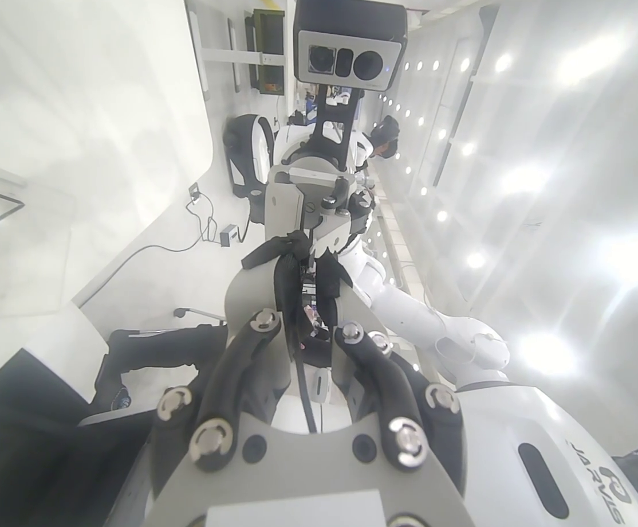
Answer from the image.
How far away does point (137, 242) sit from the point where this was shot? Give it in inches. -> 48.7
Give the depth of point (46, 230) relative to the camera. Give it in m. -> 0.219
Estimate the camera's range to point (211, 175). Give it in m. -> 1.967
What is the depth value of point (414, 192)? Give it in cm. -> 641.6
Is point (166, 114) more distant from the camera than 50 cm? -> no
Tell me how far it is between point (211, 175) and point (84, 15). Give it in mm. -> 1883
